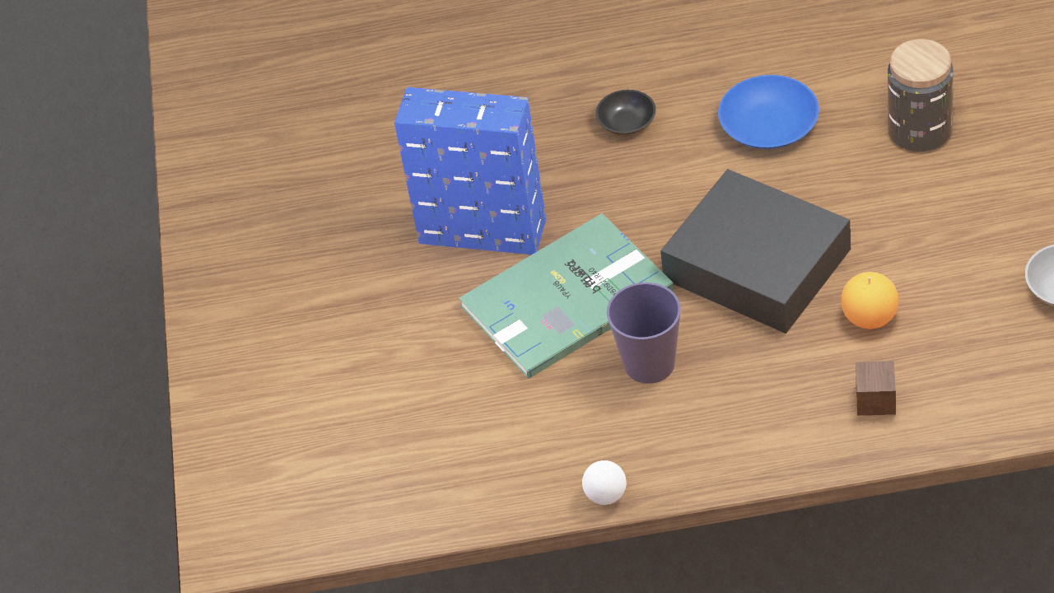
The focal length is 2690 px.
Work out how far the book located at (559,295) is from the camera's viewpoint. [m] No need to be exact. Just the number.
3.3
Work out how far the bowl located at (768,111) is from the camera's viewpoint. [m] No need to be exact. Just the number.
3.4
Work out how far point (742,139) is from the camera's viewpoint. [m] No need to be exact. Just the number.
3.4
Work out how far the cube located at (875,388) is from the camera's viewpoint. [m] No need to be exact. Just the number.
3.1
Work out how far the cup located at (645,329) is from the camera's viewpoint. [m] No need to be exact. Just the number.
3.2
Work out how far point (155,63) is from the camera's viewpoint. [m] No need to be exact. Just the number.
3.6
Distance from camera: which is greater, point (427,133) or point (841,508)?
point (841,508)
